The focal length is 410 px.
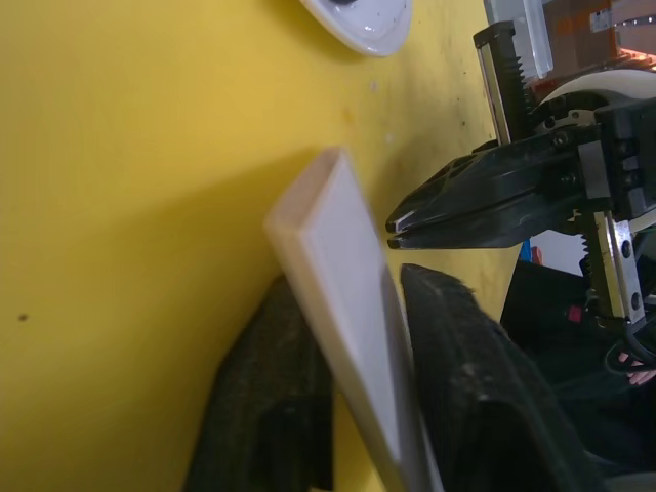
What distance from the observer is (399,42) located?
0.121 metres

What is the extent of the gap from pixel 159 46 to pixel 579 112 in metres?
0.131

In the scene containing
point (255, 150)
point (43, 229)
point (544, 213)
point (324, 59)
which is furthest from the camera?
point (544, 213)

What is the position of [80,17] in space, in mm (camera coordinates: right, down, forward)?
(-38, -34, 62)

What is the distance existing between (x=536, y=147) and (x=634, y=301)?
0.066 m

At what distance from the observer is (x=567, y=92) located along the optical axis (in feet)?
0.466

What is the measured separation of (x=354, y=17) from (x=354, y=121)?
2.7 cm

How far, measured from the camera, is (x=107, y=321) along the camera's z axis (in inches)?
2.40

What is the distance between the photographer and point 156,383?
0.065 meters

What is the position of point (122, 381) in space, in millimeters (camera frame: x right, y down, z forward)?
(-32, 22, 62)

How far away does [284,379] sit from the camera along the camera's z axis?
5.8 centimetres

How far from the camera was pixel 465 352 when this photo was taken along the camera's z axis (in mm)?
63

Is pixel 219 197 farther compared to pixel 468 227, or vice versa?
pixel 468 227

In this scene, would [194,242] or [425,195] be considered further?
[425,195]

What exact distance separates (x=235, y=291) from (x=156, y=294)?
1.4 cm

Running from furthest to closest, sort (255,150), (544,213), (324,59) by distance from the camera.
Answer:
(544,213)
(324,59)
(255,150)

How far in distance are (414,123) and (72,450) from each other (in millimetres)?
143

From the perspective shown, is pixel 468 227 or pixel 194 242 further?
pixel 468 227

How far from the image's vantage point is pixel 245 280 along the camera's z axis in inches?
3.05

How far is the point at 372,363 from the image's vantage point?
0.064 metres

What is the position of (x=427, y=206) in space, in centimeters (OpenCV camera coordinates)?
(2.8, -1.0, 11.4)

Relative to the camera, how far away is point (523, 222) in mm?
127
